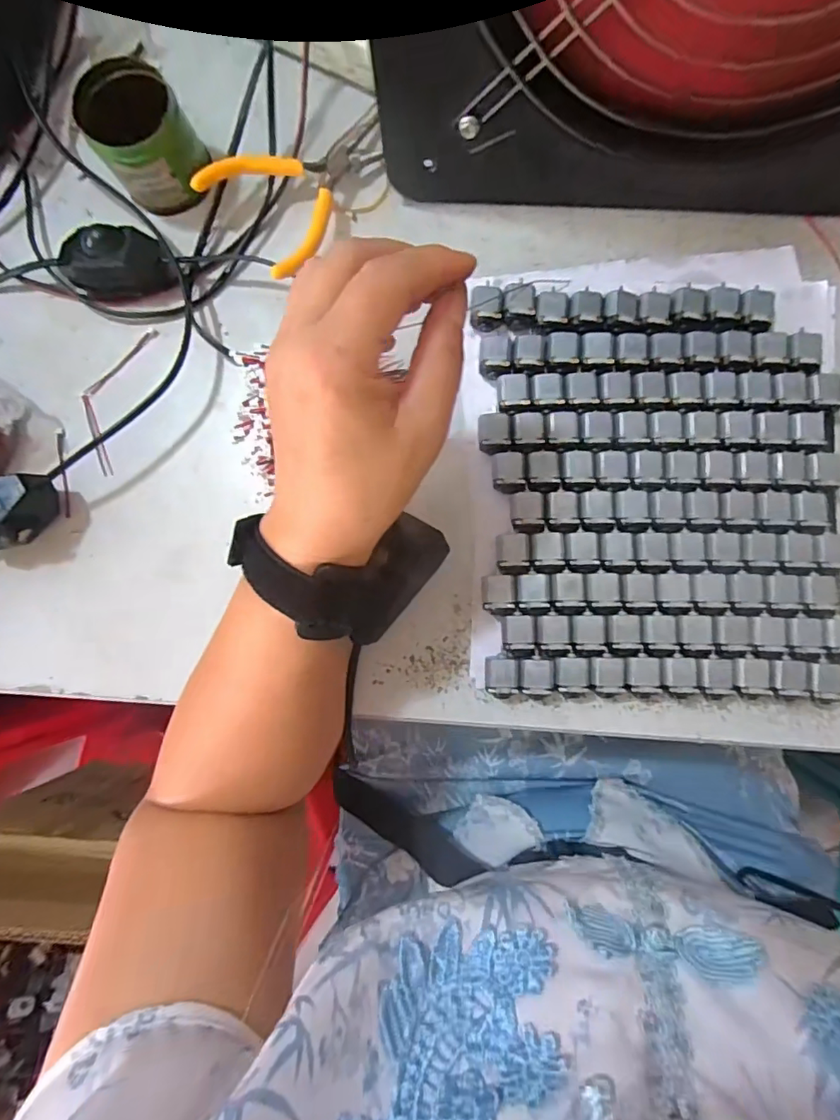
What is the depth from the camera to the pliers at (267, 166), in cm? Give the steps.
Edge pixels: (191, 186), (378, 123)
Physical span parallel to the image plane ≈ 12.1 cm
Span in pixels = √((378 - 191)² + (186 - 123)²) = 197 px
Focal length ≈ 530 px
Depth = focal length · physical span / span in pixels = 530 · 12.1 / 197 = 32.6 cm
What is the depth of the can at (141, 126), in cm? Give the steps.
Edge pixels: (96, 63), (188, 209)
Physical span parallel to the image plane ≈ 10.3 cm
Span in pixels = √((188 - 96)² + (209 - 63)²) = 173 px
Depth = focal length · physical span / span in pixels = 530 · 10.3 / 173 = 31.6 cm
